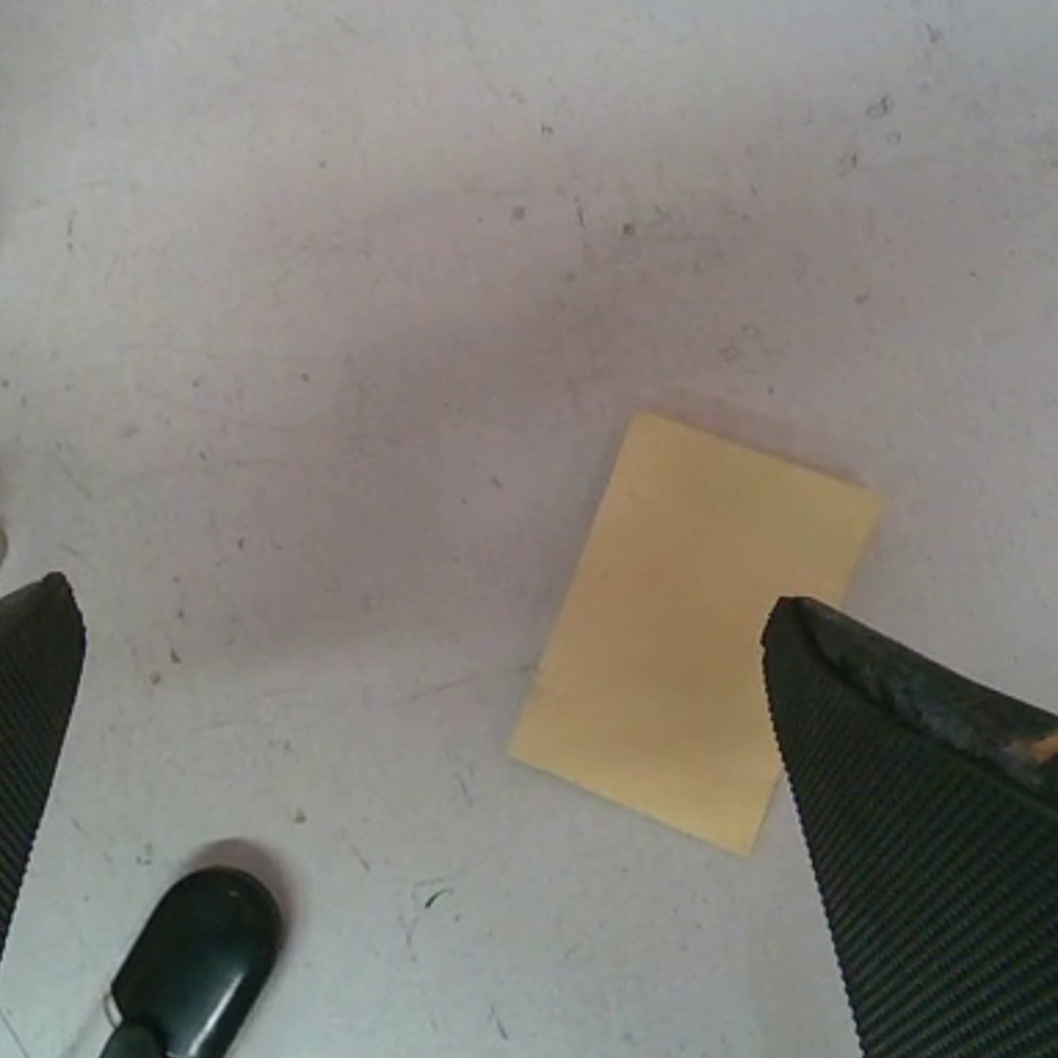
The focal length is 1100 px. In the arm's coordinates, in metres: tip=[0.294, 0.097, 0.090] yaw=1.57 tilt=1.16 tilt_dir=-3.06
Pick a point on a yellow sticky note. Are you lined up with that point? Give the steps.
Yellow sticky note: at (647, 708)
Spot straight below the gripper: (503, 678)
Gap right in the picture ≈ 0.029 m
Gap up in the picture ≈ -0.006 m
Picture right, in the arm's axes = (cos(yaw), sin(yaw)) = (cos(1.57), sin(1.57)) = (0.001, 1.000)
Picture up, in the arm's axes = (-sin(yaw), cos(yaw)) = (-1.000, 0.001)
Move = gap right * picture right + gap up * picture up = 0.029 * (0.001, 1.000) + (-0.006) * (-1.000, 0.001) = (0.006, 0.029) m
Goal = tip + move = (0.294, 0.097) + (0.006, 0.029) = (0.300, 0.126) m
Length of the move = sqrt(0.006^2 + 0.029^2) = 0.030 m
Lined up (within 0.02 m)? 0.030 >= 0.02, so no
